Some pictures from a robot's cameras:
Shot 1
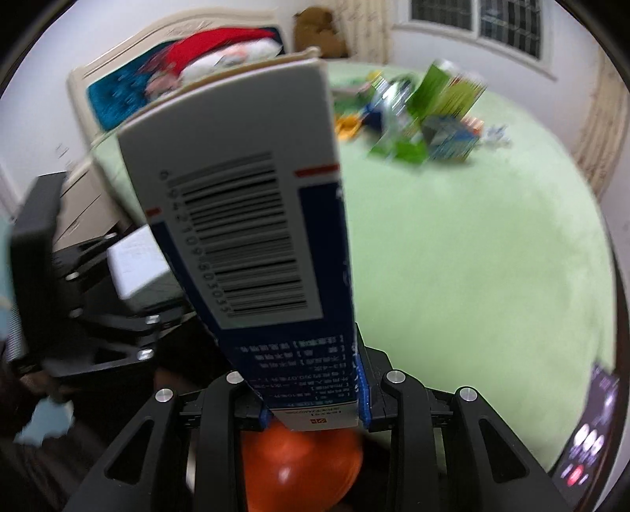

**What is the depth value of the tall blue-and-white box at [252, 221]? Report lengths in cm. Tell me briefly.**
That's 3.7 centimetres.

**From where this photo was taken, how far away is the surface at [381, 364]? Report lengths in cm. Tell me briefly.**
Looks like 9.0 centimetres.

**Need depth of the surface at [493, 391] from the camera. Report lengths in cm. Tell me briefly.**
Roughly 10.3 centimetres from the viewpoint.

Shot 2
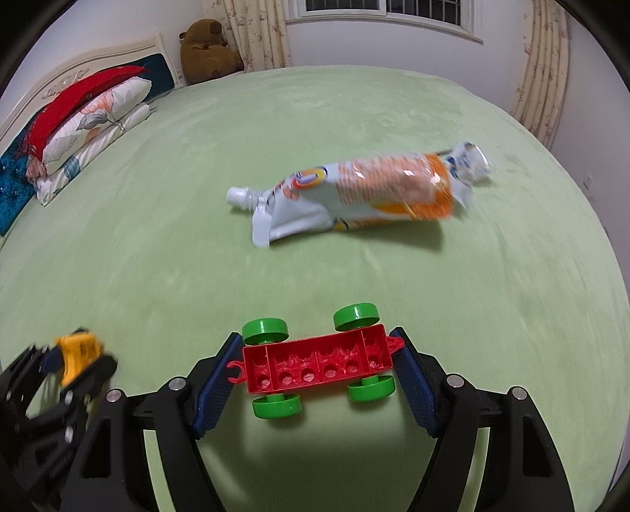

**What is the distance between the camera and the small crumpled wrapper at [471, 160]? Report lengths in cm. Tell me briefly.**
Looks like 18.7 centimetres.

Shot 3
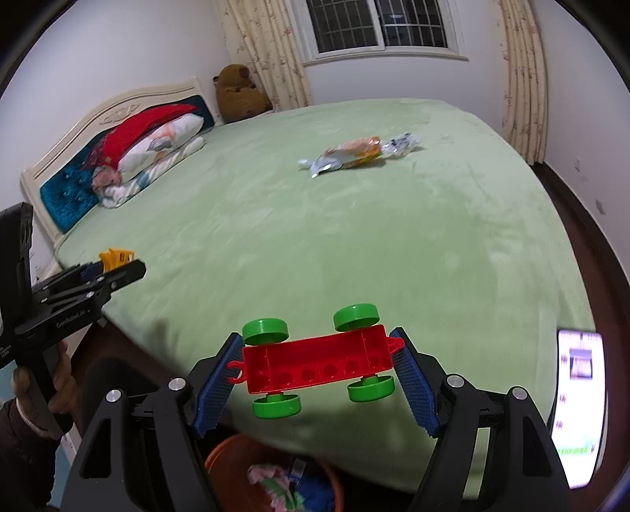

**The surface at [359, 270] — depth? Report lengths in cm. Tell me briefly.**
The depth is 21.8 centimetres.

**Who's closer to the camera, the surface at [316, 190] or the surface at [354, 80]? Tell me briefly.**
The closer one is the surface at [316, 190].

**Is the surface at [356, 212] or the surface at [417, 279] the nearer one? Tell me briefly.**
The surface at [417, 279] is nearer the lens.

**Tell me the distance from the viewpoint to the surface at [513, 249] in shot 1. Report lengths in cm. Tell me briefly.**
Estimated at 16.1 centimetres.

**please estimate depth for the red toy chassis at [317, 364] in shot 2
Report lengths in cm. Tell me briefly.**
About 9.4 centimetres from the camera.

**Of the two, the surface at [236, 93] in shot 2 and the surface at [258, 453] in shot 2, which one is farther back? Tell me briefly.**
Looks like the surface at [236, 93] in shot 2.

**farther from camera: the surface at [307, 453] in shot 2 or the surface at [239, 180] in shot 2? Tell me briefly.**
It's the surface at [239, 180] in shot 2.

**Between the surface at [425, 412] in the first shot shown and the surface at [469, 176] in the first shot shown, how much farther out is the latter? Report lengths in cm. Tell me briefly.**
The surface at [469, 176] in the first shot shown is farther by 16.9 centimetres.

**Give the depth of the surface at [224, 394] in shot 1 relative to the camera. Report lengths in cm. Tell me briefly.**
Around 7.3 centimetres.

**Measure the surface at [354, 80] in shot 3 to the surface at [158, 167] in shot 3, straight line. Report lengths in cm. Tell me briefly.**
My estimate is 175.2 centimetres.

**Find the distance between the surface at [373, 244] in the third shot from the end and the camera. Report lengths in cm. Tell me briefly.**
About 17.8 centimetres.

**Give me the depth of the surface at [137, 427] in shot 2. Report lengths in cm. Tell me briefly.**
5.6 centimetres or so.

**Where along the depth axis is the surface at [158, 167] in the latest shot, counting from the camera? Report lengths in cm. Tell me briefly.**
Maybe 98.5 centimetres.

